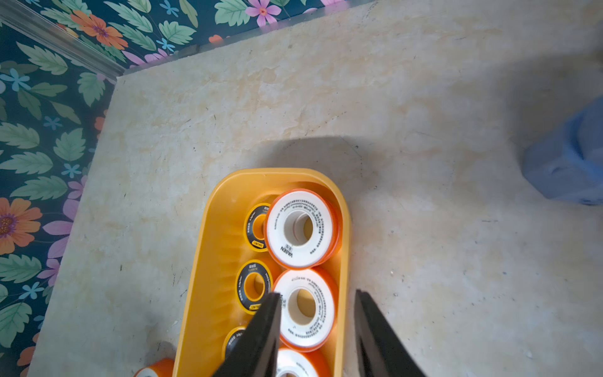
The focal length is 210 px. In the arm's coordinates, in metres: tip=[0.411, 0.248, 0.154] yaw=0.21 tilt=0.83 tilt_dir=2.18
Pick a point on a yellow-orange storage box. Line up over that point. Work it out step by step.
Yellow-orange storage box: at (202, 267)
Spot straight below the gripper: (345, 283)
Gap right in the image ≈ -0.157 m
Gap up in the image ≈ 0.004 m
Image right, in the arm's axes = (cos(yaw), sin(yaw)) = (cos(0.21), sin(0.21)) = (0.978, 0.208)
Image up, in the arm's axes = (-sin(yaw), cos(yaw)) = (-0.208, 0.978)
Move = gap right × image right + gap up × image up = -0.157 × (0.978, 0.208) + 0.004 × (-0.208, 0.978) = (-0.154, -0.029) m
Target = tip + move = (0.411, 0.248) + (-0.154, -0.029) = (0.257, 0.219) m
Length of the move = √((-0.154)² + (-0.029)²) = 0.157 m
Lined up before moving (within 0.02 m)? 0.157 ≥ 0.02, so no
